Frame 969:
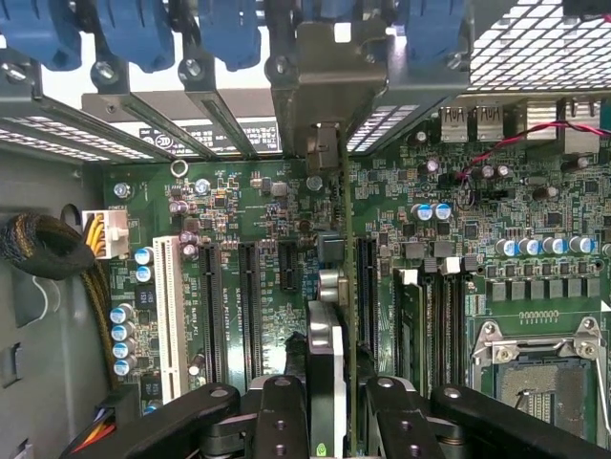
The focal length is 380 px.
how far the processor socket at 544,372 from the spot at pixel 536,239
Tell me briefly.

Around 7.3 cm.

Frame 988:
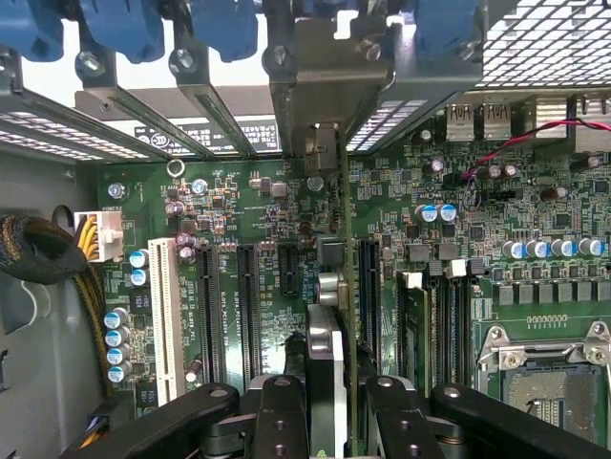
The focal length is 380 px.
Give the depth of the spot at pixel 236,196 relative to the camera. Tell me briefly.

Its depth is about 19.0 cm.

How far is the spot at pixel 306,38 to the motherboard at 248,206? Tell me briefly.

Looks like 11.7 cm.

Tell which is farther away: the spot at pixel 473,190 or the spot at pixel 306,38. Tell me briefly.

Probably the spot at pixel 473,190.

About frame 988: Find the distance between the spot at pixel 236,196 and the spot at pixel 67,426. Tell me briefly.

About 13.0 cm.

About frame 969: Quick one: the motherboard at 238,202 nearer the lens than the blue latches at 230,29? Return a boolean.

false

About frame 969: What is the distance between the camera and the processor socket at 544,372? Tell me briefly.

The camera is 20.4 cm from the processor socket at 544,372.

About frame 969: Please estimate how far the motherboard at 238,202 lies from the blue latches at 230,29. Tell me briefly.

That's roughly 12.5 cm.

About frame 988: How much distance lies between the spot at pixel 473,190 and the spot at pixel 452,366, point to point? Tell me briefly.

Estimated: 9.2 cm.

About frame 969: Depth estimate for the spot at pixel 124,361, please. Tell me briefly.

That's 19.0 cm.

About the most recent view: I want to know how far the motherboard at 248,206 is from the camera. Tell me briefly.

It's about 19.1 cm away.

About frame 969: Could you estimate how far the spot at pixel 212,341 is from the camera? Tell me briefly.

Its depth is about 19.8 cm.

